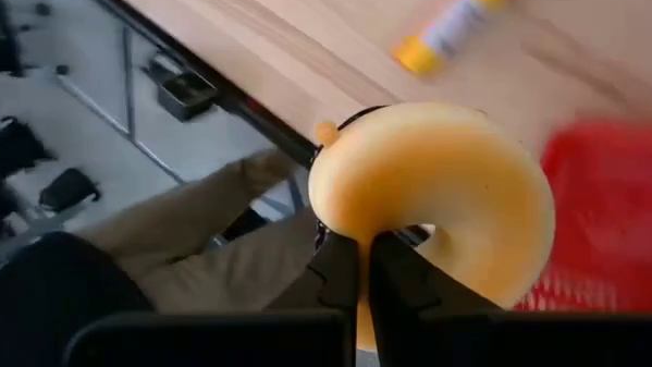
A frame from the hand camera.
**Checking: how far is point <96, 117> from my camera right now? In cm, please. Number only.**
246.4

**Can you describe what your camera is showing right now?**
A curved, puffy cream-and-orange object is at my black gripper by the edge of a wooden table, with a red basket-like container on the right and someone's legs in tan trousers on the left.

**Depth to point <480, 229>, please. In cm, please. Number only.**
10.0

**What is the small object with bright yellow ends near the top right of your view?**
Looks like a glue stick

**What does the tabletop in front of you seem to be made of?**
It seems to be made of light-coloured wood or a wood-look laminate.

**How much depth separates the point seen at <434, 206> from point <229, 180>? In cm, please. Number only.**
89.0

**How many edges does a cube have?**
Twelve edges

